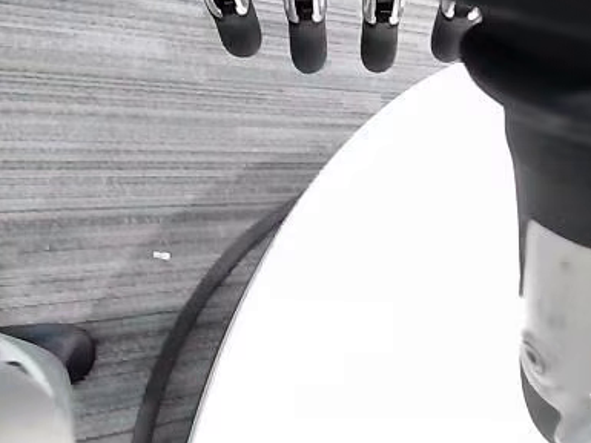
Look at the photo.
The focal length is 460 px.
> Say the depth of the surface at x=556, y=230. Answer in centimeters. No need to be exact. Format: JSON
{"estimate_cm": 7}
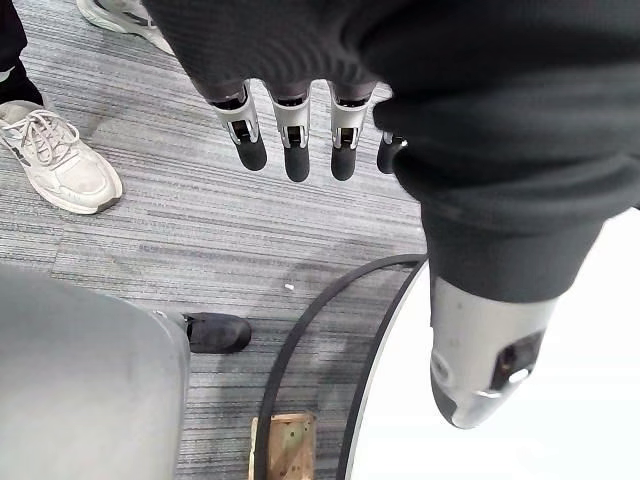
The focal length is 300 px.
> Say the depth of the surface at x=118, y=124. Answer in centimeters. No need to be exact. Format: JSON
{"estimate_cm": 62}
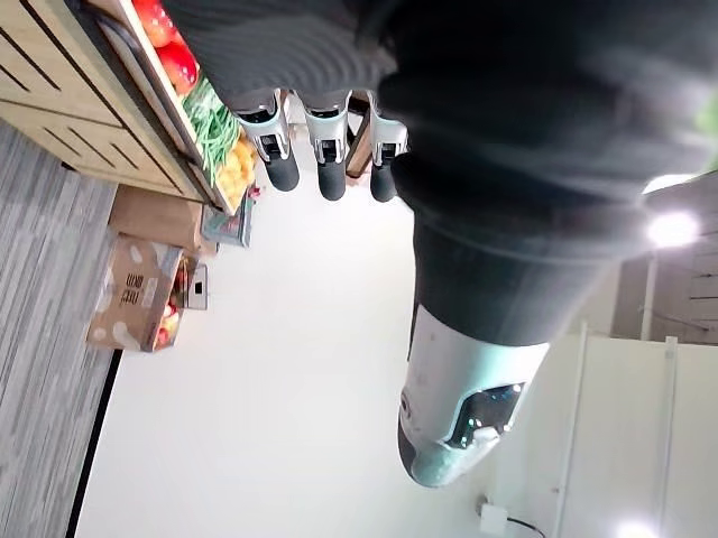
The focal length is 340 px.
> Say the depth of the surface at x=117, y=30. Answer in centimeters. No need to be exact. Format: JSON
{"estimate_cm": 44}
